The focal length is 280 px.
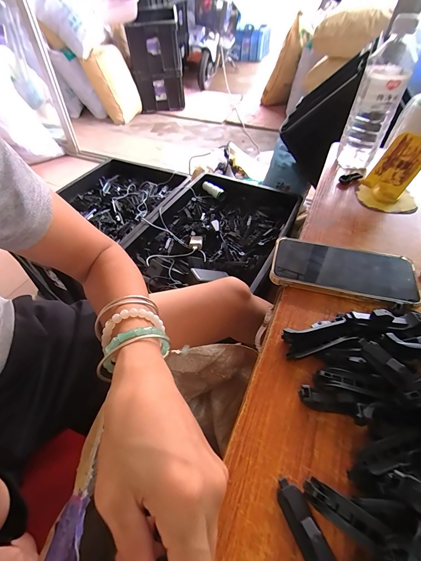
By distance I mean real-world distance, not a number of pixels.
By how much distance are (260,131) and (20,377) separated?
238.7 cm

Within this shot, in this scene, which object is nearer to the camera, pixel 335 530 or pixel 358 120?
pixel 335 530

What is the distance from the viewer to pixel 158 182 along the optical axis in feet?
3.677

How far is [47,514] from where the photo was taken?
1.150 ft

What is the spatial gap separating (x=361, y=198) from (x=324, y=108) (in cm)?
50.8

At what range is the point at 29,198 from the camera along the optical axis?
22.3 centimetres

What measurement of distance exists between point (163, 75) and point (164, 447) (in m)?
2.827

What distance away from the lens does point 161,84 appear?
7.614ft

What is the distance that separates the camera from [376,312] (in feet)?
0.911

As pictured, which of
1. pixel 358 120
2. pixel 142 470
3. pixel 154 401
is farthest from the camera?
pixel 358 120

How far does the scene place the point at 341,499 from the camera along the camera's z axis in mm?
195

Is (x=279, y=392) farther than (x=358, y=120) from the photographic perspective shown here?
No

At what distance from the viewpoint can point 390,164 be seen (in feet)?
1.426

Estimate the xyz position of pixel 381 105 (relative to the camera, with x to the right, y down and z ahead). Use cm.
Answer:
(28.0, -28.8, 45.7)

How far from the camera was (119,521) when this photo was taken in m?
0.138

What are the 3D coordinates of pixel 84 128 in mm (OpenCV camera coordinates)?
(-1025, -1238, 2208)

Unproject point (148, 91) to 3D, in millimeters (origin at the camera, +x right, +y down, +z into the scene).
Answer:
(-543, -1654, 2386)

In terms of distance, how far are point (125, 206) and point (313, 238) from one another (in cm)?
79.8

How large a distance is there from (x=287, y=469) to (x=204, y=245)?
0.729m

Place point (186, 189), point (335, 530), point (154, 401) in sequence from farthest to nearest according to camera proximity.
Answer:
point (186, 189) → point (335, 530) → point (154, 401)

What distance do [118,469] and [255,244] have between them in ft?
2.645

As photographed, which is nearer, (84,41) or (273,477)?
(273,477)

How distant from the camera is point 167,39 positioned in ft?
7.110
